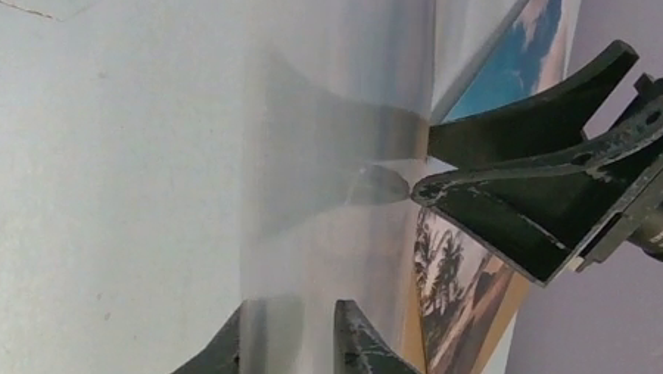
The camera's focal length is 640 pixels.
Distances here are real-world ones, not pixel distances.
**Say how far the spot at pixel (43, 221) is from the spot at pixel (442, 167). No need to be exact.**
~30 centimeters

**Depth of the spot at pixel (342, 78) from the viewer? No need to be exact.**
Close to 30 centimeters.

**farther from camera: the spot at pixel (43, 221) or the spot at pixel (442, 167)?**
The farther one is the spot at pixel (442, 167).

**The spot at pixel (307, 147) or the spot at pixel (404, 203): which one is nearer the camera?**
It looks like the spot at pixel (307, 147) is nearer.

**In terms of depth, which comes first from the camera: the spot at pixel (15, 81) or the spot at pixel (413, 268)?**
It's the spot at pixel (15, 81).

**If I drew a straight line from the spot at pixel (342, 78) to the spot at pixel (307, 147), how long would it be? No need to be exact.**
Somewhere around 4 centimeters.

